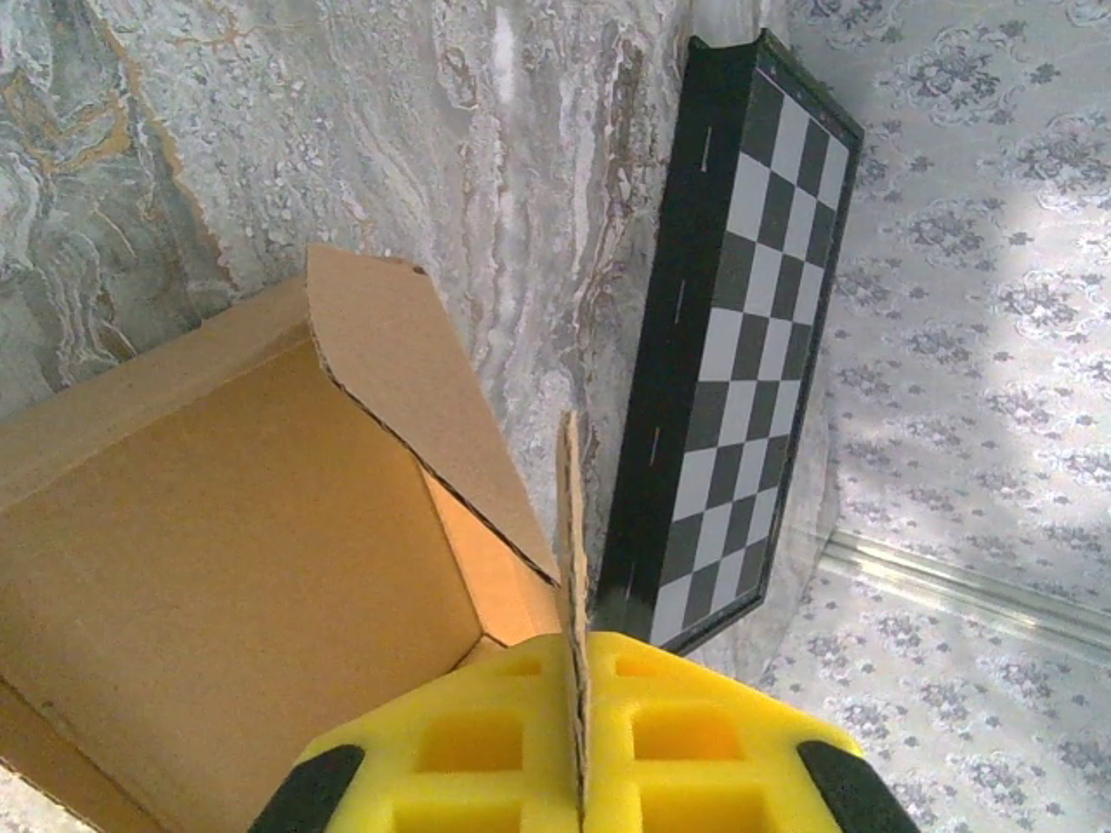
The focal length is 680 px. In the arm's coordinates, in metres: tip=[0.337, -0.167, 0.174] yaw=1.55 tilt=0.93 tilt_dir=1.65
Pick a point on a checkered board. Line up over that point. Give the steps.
Checkered board: pixel (738, 347)
Where the gripper would land: (120, 431)
Gap right in the image: about 0.305 m
Gap up in the image: about -0.038 m (measured in the arm's xy plane; from this camera angle, the point appears above the landing spot)
Image right, in the arm's axes = (cos(yaw), sin(yaw)) = (cos(1.55), sin(1.55)) = (0.021, 1.000)
Image up, in the arm's axes = (-sin(yaw), cos(yaw)) = (-1.000, 0.021)
Move = gap right * image right + gap up * image up = 0.305 * (0.021, 1.000) + (-0.038) * (-1.000, 0.021) = (0.044, 0.304) m
Target = tip + move = (0.337, -0.167) + (0.044, 0.304) = (0.381, 0.137) m
Length of the move = sqrt(0.044^2 + 0.304^2) = 0.307 m
Lined up before the move (within 0.02 m)? 0.307 >= 0.02, so no
